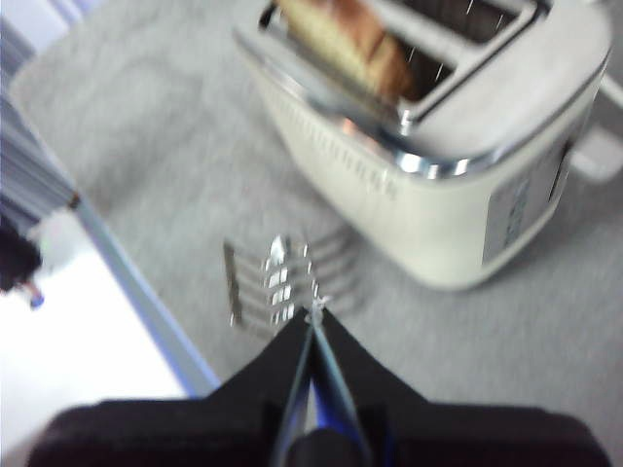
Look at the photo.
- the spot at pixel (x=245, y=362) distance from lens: 39.8 cm
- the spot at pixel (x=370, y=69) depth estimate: 25.4 cm
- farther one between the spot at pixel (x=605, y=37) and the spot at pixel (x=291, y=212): the spot at pixel (x=291, y=212)
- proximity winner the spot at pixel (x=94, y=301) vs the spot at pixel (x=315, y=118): the spot at pixel (x=315, y=118)
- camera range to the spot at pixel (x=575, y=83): 23.2 cm
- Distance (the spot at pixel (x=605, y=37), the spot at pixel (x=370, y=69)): 13.0 cm
